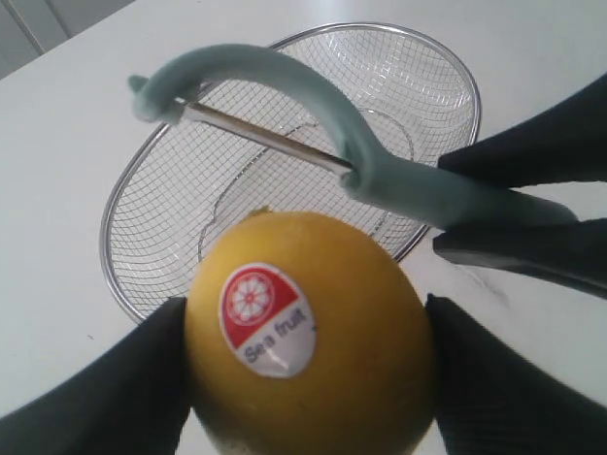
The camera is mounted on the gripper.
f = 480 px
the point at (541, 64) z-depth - 44.1 centimeters.
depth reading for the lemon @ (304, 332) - 9.1 centimeters.
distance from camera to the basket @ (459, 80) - 37.3 centimeters.
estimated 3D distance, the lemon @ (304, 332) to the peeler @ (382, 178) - 4.4 centimeters.
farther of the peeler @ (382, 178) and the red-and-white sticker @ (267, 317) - The peeler.
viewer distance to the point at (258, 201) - 39.9 centimeters.
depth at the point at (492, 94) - 43.0 centimeters.
